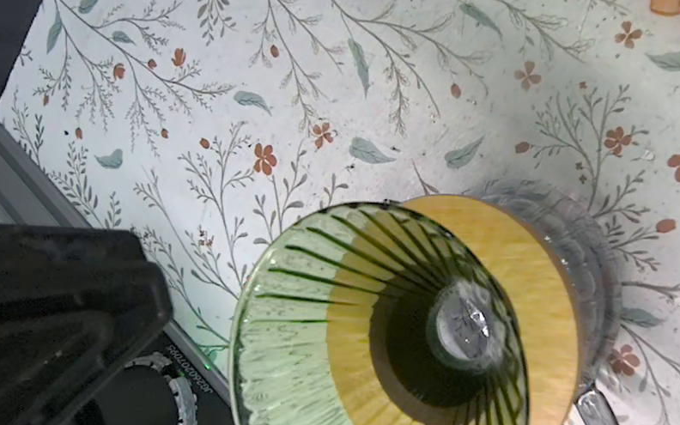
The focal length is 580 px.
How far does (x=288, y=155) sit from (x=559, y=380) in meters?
0.241

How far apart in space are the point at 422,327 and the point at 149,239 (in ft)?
0.924

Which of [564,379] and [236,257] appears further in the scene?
[236,257]

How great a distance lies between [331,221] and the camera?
0.185m

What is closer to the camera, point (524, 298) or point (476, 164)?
point (524, 298)

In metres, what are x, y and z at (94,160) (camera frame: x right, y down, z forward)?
(-0.169, -0.036, 0.482)

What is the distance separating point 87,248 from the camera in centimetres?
15.4

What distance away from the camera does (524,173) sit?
11.67 inches

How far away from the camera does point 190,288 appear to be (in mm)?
431

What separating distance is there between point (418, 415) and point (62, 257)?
0.123 m

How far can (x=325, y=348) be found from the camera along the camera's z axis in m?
0.211

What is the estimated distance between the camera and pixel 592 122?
27.4 cm

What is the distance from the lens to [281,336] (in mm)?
200

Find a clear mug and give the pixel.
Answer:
(589,276)

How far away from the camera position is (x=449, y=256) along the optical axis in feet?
0.627

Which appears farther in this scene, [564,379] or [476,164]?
[476,164]

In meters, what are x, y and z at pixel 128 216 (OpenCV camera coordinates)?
(-0.141, 0.003, 0.464)

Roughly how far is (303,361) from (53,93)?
38.3 cm
